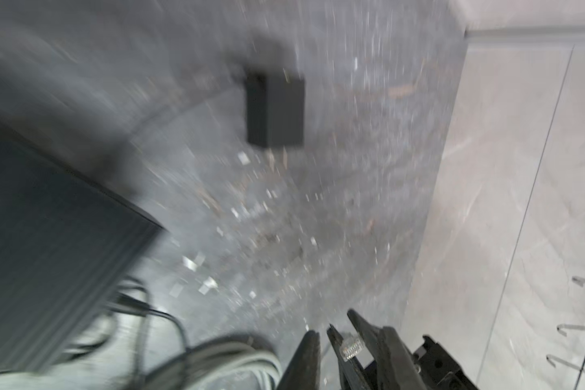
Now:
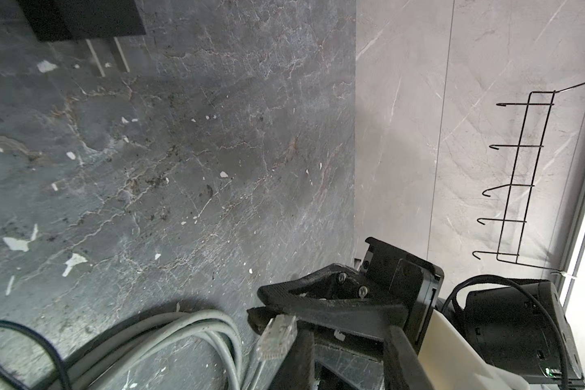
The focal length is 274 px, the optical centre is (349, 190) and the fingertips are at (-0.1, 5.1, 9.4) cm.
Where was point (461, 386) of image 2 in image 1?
out of view
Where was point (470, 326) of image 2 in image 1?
out of view
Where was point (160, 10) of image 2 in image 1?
[312, 126]
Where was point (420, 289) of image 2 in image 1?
out of view
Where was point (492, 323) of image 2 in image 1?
out of view
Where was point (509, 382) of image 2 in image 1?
out of view
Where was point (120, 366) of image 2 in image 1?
[203, 374]
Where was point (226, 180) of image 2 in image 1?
[314, 246]
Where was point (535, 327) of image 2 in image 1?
out of view
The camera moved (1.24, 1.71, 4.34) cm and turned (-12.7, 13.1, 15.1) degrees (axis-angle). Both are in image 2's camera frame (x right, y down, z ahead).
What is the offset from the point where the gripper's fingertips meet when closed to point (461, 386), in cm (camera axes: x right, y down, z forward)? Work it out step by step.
In image 1: out of view, so can't triangulate
Depth by eye ≈ 12.2 cm
Right of the camera ≈ 5.0 cm
Down from the camera ≈ 8.2 cm
Offset = (right, down, depth) - fingertips = (5.0, 8.2, 12.2) - (-0.1, 5.1, 9.4) = (5.1, 3.1, 2.8) cm
Would closing now pinch that exact spot? no
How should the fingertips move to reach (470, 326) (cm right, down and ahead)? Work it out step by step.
In image 1: out of view, so can't triangulate
Depth by eye ≈ 20.3 cm
Right of the camera ≈ 9.0 cm
Down from the camera ≈ 9.5 cm
Offset = (right, down, depth) - fingertips = (9.0, 9.5, 20.3) - (-0.1, 5.1, 9.4) = (9.1, 4.4, 10.9) cm
Would closing now pinch that exact spot? no
